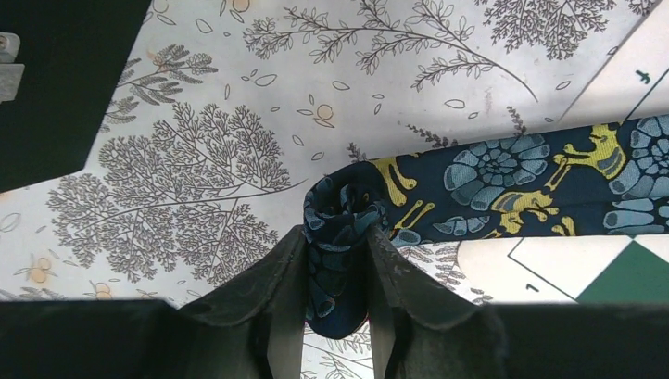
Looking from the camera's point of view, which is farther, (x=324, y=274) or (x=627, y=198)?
(x=627, y=198)

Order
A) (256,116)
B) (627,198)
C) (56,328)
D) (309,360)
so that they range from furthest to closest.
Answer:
(309,360)
(256,116)
(627,198)
(56,328)

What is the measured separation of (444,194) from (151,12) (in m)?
0.162

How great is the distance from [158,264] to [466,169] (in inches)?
6.97

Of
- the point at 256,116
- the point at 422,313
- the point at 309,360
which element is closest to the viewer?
the point at 422,313

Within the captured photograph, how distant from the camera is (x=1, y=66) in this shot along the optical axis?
0.438 ft

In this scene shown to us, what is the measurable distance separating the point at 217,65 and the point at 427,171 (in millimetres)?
111

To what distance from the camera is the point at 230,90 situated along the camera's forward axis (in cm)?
19.3

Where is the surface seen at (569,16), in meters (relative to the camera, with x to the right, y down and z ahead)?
(0.093, -0.069, 0.154)

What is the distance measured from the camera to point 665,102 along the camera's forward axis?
15.3 cm

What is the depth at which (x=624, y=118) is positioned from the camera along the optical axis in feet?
0.519

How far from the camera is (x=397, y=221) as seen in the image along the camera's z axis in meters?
0.175

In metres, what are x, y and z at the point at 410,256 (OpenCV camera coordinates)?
(0.038, 0.033, 0.196)

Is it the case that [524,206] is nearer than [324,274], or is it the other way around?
[324,274]

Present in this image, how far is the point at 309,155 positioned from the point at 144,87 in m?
0.092

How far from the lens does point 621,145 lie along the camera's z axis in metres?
0.151

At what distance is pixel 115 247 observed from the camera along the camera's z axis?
235 millimetres

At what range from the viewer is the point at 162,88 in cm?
20.0

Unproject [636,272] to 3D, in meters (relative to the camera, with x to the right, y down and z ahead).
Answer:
(0.135, 0.037, 0.174)

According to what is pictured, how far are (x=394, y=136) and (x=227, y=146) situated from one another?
83 mm

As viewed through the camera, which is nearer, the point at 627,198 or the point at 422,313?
the point at 422,313

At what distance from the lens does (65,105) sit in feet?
0.591

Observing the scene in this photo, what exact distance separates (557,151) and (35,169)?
233 mm
